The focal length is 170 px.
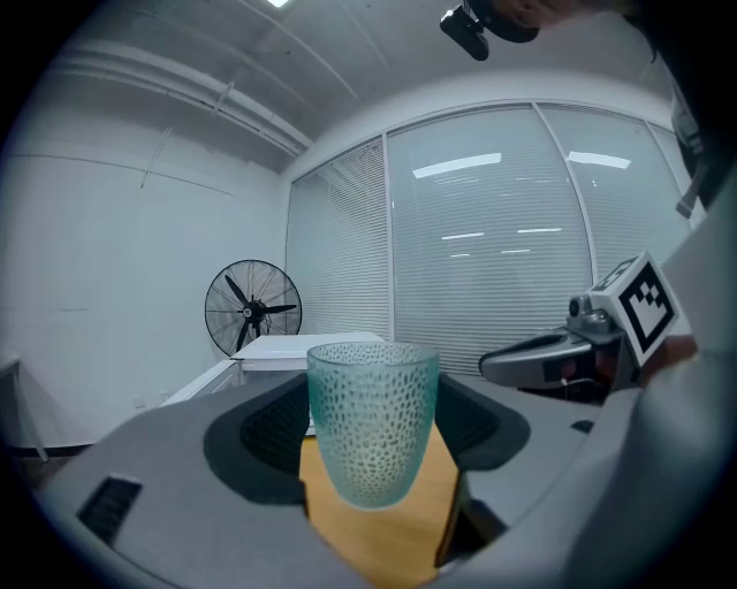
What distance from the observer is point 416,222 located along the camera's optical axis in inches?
37.32

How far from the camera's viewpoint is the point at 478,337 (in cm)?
78.1

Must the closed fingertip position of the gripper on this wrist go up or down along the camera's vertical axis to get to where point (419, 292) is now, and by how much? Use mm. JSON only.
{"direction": "up", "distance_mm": 58}

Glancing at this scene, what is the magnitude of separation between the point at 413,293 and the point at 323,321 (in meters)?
0.72

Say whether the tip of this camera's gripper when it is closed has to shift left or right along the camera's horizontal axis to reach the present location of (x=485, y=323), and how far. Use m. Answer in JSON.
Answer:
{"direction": "right", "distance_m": 0.564}

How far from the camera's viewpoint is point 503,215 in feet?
2.35

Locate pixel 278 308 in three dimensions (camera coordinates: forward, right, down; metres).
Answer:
(1.175, -0.671, 0.111)

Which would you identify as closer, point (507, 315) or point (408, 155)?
point (507, 315)

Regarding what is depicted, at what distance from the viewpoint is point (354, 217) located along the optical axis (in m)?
1.17

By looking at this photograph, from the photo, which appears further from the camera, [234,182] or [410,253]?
[234,182]

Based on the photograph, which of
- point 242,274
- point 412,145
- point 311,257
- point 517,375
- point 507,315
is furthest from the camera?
point 311,257

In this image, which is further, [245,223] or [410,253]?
[245,223]

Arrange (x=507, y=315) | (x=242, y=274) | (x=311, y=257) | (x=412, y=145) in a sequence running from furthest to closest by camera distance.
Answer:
(x=311, y=257) > (x=242, y=274) > (x=412, y=145) > (x=507, y=315)

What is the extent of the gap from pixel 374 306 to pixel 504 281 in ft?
2.40

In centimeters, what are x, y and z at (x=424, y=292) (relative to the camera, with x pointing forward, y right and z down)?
(92.6, 29.5, -0.5)

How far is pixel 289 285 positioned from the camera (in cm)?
120.8

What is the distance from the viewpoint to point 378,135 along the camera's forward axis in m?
1.05

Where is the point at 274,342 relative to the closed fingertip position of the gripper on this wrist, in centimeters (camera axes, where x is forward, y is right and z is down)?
(40.3, -31.9, 10.5)

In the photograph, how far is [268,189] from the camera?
1561 mm

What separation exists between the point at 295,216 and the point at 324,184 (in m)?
0.42

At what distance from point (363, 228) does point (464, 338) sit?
911mm

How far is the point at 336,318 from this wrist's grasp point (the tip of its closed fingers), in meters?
1.15

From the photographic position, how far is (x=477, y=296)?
79.2 cm

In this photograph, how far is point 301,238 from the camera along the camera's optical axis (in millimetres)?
1443

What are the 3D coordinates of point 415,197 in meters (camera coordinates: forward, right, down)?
(0.948, 0.268, -0.580)

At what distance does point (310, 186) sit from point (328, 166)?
257mm

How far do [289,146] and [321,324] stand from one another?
1.82 m
